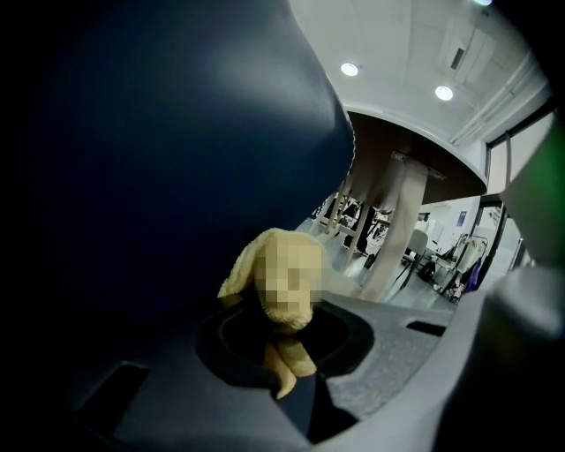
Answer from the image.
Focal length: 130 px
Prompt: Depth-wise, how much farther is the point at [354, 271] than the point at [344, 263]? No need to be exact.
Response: Around 396 millimetres

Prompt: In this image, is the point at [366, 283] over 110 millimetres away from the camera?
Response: Yes

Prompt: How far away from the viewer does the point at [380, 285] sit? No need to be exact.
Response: Around 219 millimetres

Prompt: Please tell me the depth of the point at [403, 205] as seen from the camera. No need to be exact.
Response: Around 190 millimetres

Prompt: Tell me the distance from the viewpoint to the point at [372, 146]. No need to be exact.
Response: Around 237 millimetres

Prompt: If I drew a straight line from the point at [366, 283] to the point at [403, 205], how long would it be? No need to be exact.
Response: Around 170 millimetres

